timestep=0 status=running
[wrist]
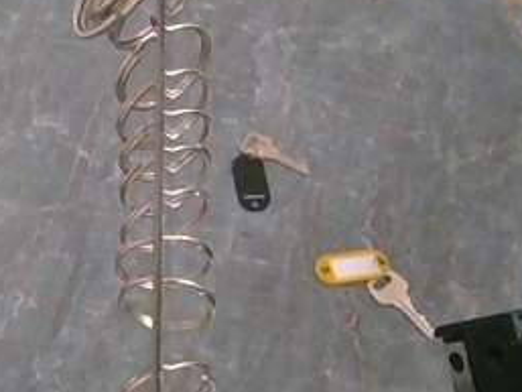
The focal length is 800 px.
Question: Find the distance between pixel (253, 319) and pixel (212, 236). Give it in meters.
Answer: 0.067 m

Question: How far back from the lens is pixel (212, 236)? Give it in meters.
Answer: 0.536 m

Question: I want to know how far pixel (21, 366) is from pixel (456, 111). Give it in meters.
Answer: 0.386 m

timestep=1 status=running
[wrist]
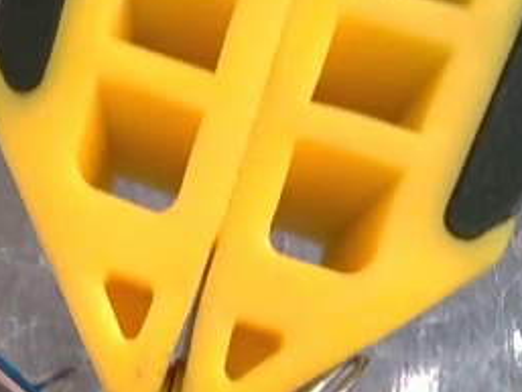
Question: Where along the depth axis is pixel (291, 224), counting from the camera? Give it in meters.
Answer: 0.096 m

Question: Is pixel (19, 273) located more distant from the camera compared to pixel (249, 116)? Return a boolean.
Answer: true

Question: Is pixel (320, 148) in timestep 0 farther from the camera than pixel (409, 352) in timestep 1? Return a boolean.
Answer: true

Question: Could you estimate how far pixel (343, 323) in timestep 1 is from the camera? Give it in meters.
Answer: 0.077 m

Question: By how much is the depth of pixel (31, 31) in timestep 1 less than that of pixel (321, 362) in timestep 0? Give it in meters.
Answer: 0.419 m

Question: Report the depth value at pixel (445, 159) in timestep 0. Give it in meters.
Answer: 0.615 m

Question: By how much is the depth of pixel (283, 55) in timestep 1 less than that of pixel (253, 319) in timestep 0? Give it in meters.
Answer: 0.429 m

